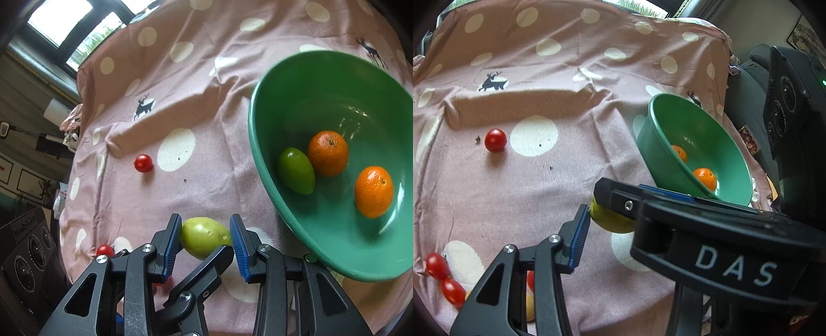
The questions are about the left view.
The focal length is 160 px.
- Determine whether the green bowl at (260, 144) or the green fruit at (296, 171) is closer to the camera.
- The green bowl
- How far from the camera would you say the pink spotted cloth at (206, 108) is? (in centimetres)
- 21.2 cm
- Please give distance of the green fruit at (296, 171) from the surface at (200, 125). (in centimetres)
- 14.9 cm
- What's the 3D distance the green bowl at (260, 144) to the yellow-green fruit at (203, 237)? (in centimetres)
- 7.2 cm
- In terms of distance from the camera, by what margin does the surface at (160, 81) exceed the surface at (262, 198)? (in centimetres)
- 21.0 cm
- I'm wondering how far the surface at (302, 124) is from the pink spotted cloth at (206, 108). (in centimetres)
- 13.1 cm
- Range to the yellow-green fruit at (203, 237)? (in centimetres)
- 10.5 cm
- How far is the surface at (197, 84) from me, looking through this camera? (in centimetres)
- 25.5 cm
